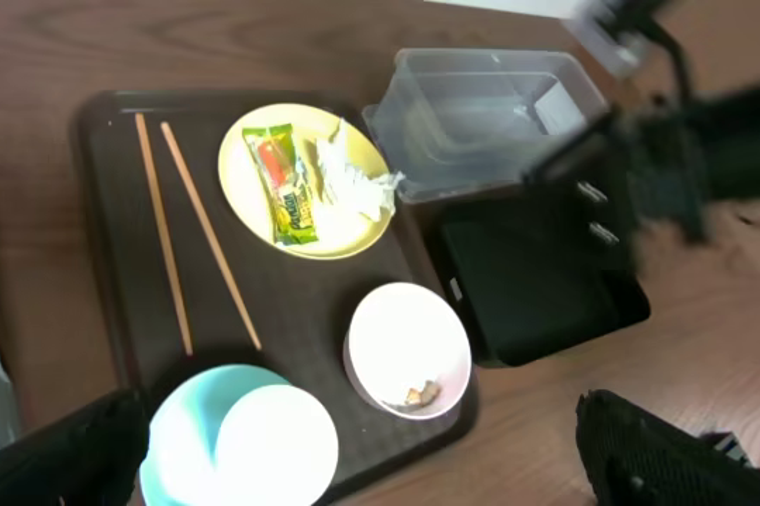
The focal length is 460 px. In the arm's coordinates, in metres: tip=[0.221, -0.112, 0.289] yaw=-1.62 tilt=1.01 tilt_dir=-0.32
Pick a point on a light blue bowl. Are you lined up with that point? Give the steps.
Light blue bowl: at (176, 468)
Spot straight below the gripper: (213, 469)
Gap right in the image ≈ -0.015 m
Gap up in the image ≈ 0.003 m
Image right, in the arm's axes = (cos(yaw), sin(yaw)) = (cos(-1.62), sin(-1.62)) = (-0.049, -0.999)
Image up, in the arm's axes = (-sin(yaw), cos(yaw)) = (0.999, -0.049)
Move = gap right × image right + gap up × image up = -0.015 × (-0.049, -0.999) + 0.003 × (0.999, -0.049) = (0.004, 0.015) m
New position = tip + move = (0.221, -0.112) + (0.004, 0.015) = (0.225, -0.097) m
Distance to move = √(0.004² + 0.015²) = 0.016 m
Lined up (within 0.02 m)? 0.016 < 0.02, so yes
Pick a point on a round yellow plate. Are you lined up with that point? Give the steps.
Round yellow plate: at (351, 232)
Spot straight below the gripper: (213, 469)
Gap right in the image ≈ 0.113 m
Gap up in the image ≈ 0.231 m
Image right, in the arm's axes = (cos(yaw), sin(yaw)) = (cos(-1.62), sin(-1.62)) = (-0.049, -0.999)
Image up, in the arm's axes = (-sin(yaw), cos(yaw)) = (0.999, -0.049)
Move = gap right × image right + gap up × image up = 0.113 × (-0.049, -0.999) + 0.231 × (0.999, -0.049) = (0.225, -0.124) m
New position = tip + move = (0.221, -0.112) + (0.225, -0.124) = (0.446, -0.236) m
Distance to move = √(0.225² + (-0.124)²) = 0.257 m
Lined up (within 0.02 m)? 0.257 ≥ 0.02, so no
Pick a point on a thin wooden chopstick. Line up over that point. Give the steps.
Thin wooden chopstick: at (166, 127)
Spot straight below the gripper: (213, 469)
Gap right in the image ≈ -0.082 m
Gap up in the image ≈ 0.302 m
Image right, in the arm's axes = (cos(yaw), sin(yaw)) = (cos(-1.62), sin(-1.62)) = (-0.049, -0.999)
Image up, in the arm's axes = (-sin(yaw), cos(yaw)) = (0.999, -0.049)
Move = gap right × image right + gap up × image up = -0.082 × (-0.049, -0.999) + 0.302 × (0.999, -0.049) = (0.306, 0.067) m
New position = tip + move = (0.221, -0.112) + (0.306, 0.067) = (0.527, -0.045) m
Distance to move = √(0.306² + 0.067²) = 0.313 m
Lined up before the move (within 0.02 m)? 0.313 ≥ 0.02, so no
